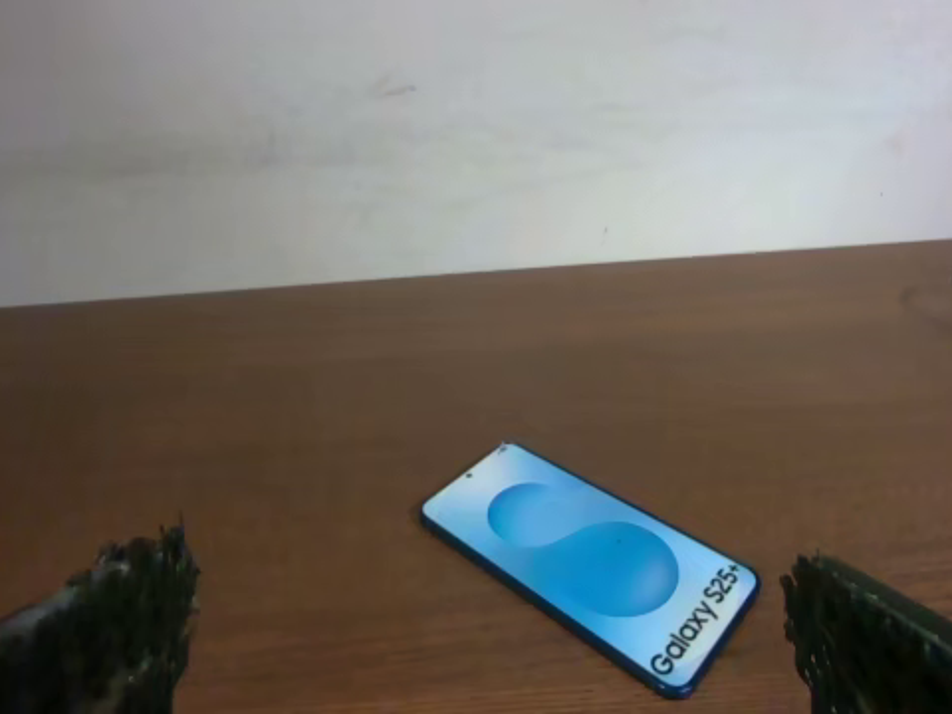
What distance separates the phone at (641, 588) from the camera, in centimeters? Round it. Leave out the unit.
29
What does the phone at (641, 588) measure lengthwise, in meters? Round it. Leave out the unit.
0.16
